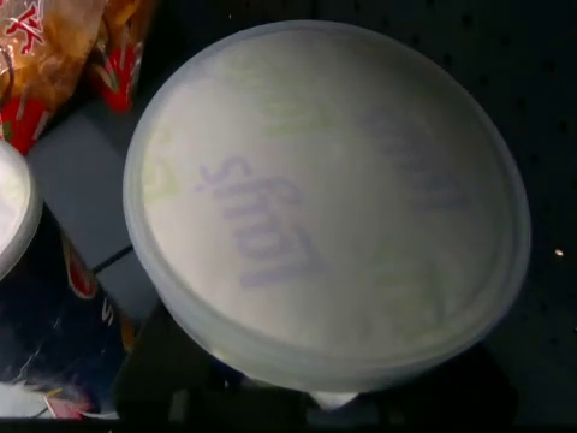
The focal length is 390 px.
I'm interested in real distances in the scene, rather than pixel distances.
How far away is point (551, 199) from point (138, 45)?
1.311 feet

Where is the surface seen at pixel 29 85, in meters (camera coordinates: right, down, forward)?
(-0.253, -0.127, 0.364)

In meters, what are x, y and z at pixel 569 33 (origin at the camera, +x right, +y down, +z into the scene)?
(0.135, -0.088, 0.200)

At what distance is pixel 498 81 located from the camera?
23.8cm

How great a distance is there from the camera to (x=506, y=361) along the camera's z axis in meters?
0.32

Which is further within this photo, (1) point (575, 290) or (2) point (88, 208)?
(2) point (88, 208)

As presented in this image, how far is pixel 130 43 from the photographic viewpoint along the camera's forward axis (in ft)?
1.33

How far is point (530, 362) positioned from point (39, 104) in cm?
49.5

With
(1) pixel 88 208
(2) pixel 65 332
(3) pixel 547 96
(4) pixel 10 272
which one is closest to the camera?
(4) pixel 10 272

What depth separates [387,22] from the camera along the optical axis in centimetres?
27.0

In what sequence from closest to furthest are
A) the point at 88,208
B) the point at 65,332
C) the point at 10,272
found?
the point at 10,272, the point at 65,332, the point at 88,208

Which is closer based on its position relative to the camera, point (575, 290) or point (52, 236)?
point (52, 236)

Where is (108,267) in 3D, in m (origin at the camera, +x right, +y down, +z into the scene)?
(-0.156, 0.045, 0.330)

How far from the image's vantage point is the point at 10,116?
365 millimetres

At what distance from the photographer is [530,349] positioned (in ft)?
1.05

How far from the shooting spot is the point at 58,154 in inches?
15.39

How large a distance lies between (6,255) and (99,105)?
1.259 ft

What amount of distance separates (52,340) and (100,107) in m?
0.36

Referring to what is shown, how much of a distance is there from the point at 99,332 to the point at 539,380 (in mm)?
312

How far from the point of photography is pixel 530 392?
0.997ft

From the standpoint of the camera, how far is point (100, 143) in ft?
1.33

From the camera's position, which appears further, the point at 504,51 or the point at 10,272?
the point at 504,51
